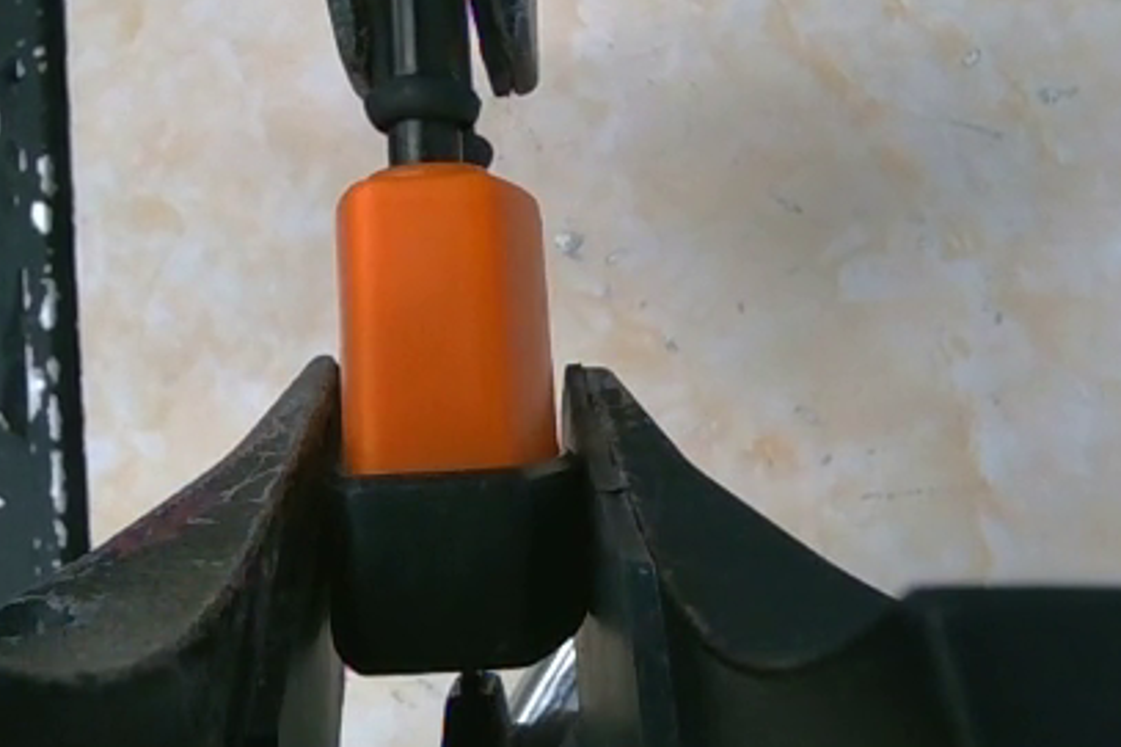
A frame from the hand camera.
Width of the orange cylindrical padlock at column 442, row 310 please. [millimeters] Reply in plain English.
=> To fit around the orange cylindrical padlock at column 442, row 310, the fingers should spread 18 mm.
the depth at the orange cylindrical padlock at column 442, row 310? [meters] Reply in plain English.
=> Measured from the camera, the orange cylindrical padlock at column 442, row 310 is 0.100 m away.
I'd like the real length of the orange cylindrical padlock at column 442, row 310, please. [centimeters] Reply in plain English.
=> Judging from the image, the orange cylindrical padlock at column 442, row 310 is about 2.6 cm long.
